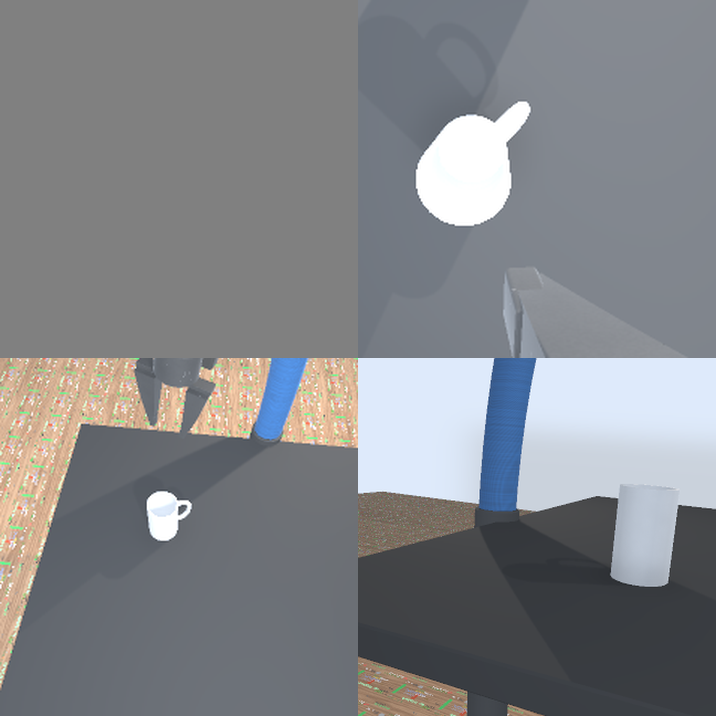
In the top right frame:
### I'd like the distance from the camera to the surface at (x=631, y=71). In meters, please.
0.401

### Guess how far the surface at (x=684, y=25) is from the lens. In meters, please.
0.393

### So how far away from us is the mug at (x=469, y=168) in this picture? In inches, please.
16.0

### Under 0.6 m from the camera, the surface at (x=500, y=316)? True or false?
True.

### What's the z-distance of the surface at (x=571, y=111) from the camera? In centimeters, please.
40.6

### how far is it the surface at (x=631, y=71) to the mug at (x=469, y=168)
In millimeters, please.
184

